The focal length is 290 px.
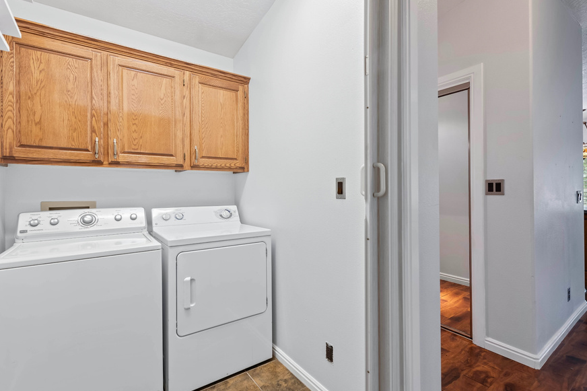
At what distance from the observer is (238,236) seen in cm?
183

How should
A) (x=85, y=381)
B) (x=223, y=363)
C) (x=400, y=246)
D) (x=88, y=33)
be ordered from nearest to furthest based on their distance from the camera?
(x=400, y=246), (x=85, y=381), (x=223, y=363), (x=88, y=33)

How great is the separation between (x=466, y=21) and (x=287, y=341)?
8.60ft

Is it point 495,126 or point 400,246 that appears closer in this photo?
point 400,246

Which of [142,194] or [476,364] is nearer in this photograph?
[476,364]

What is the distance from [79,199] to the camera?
199cm

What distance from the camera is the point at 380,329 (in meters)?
0.99

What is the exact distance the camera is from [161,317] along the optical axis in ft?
5.16

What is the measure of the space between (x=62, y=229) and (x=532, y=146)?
2.97 metres

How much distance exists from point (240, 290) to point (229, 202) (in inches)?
41.7

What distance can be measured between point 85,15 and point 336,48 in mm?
1866

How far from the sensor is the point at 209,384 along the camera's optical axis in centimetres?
170

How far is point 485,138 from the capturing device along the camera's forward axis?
2.04 m

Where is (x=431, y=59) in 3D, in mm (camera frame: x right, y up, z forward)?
(523, 514, 1103)

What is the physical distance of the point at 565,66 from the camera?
2.37 metres

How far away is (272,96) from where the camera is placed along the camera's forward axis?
206cm

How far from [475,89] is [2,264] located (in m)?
2.90

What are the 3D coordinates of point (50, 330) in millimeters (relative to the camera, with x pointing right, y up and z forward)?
(-1108, -618, 1265)

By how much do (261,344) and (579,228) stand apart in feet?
9.73

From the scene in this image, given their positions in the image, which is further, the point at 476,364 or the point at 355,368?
the point at 476,364

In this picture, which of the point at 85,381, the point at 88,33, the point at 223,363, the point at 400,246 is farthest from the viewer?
the point at 88,33

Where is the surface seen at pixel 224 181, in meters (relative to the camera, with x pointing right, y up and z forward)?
(-0.64, 0.13, 2.64)

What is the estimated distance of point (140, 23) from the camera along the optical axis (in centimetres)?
213
